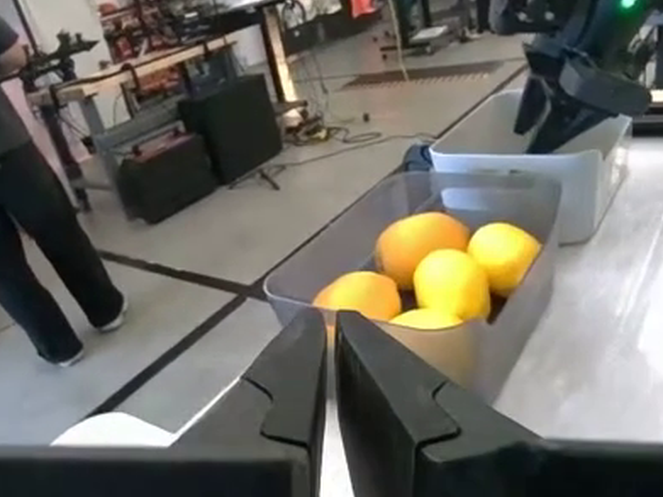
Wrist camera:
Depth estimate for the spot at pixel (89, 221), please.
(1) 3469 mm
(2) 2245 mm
1
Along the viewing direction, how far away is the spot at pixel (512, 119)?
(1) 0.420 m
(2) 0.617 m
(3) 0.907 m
2
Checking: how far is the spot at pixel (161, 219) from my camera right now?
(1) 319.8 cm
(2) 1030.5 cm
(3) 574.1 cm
1
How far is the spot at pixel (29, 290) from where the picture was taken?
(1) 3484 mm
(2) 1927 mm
2
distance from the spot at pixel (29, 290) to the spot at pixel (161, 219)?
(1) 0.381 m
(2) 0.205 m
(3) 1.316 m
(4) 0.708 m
3
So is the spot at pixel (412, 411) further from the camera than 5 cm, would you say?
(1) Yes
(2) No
1
